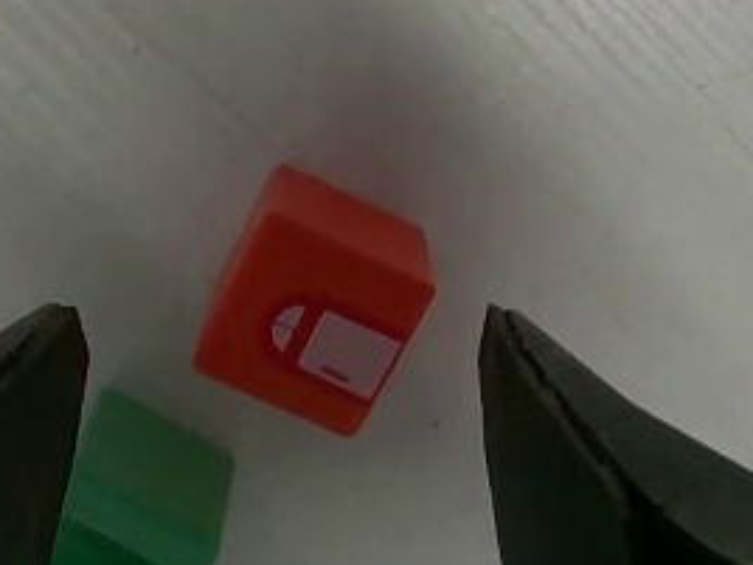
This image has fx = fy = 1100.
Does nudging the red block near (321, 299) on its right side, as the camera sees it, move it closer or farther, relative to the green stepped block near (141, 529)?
closer

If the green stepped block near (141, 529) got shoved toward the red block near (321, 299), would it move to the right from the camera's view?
yes

